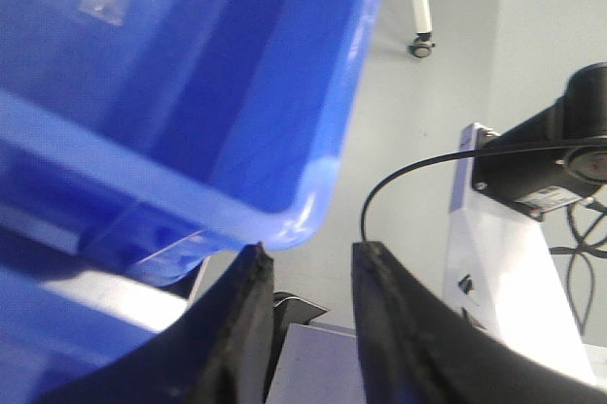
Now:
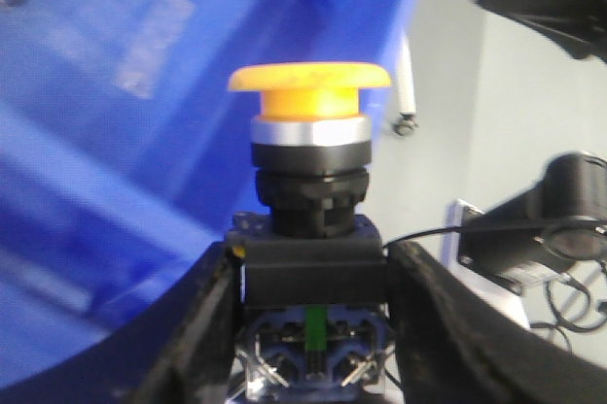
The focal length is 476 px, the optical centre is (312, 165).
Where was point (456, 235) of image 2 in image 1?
[471, 160]
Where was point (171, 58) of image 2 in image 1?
out of view
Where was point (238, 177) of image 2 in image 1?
[228, 107]
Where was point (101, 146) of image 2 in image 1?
[70, 80]
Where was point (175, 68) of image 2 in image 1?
out of view
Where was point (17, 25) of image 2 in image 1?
out of view
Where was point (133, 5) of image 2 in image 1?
out of view
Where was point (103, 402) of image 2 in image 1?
on the gripper
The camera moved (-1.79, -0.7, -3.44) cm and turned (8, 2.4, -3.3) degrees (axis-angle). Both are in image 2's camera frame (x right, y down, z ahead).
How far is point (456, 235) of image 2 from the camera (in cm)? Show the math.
Same point in image 1: (471, 160)
Lens distortion: small
Corrected for the turn = (471, 160) rotated by (-8, -2.4, 3.3) degrees = (449, 235)
Parallax in x = 449 - 456 = -7 px, too small to triangulate
Estimated depth ≈ 55.3 cm
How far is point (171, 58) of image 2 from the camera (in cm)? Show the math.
Same point in image 1: out of view, so can't triangulate
Estimated depth ≈ 42.9 cm
